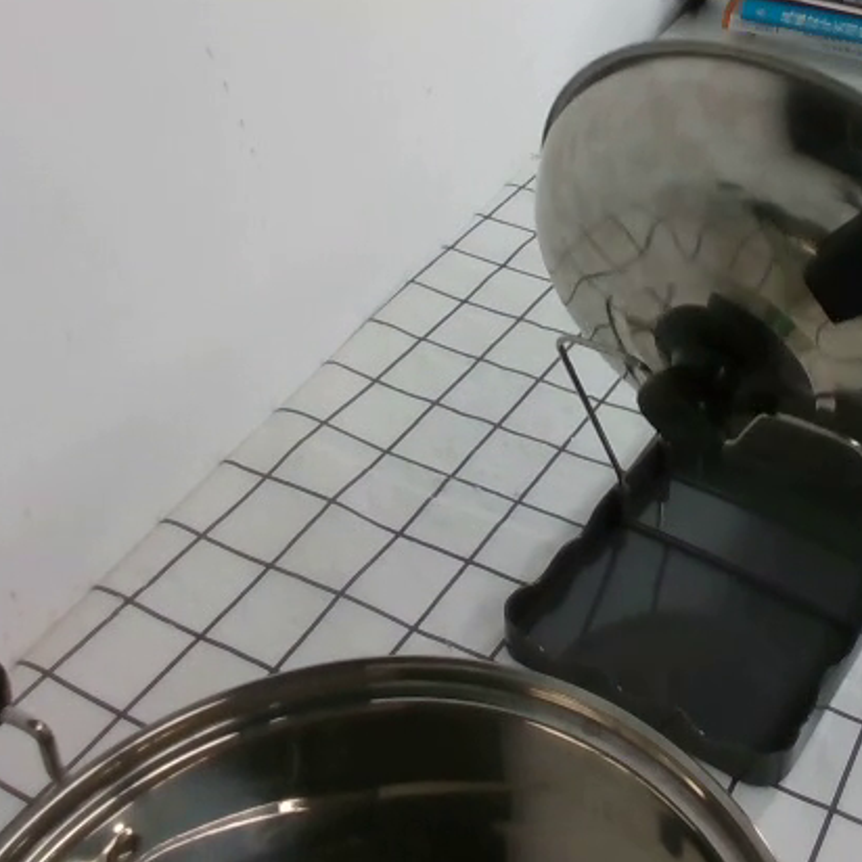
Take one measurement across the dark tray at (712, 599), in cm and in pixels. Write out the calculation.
Real size ≈ 14.7 cm
Opposite edges: (605, 497), (856, 636)
Apparent size = √((856 - 605)² + (636 - 497)²) = 287 px
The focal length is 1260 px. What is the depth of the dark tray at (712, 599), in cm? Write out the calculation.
Depth = focal length × real size / apparent size = 1260 × 14.7 / 287 = 64.5 cm
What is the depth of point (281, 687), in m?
0.397
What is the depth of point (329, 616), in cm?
60.5
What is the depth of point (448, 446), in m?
0.707
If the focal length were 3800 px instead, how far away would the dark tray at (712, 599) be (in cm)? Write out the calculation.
Depth = focal length × real size / apparent size = 3800 × 14.7 / 287 = 194.6 cm
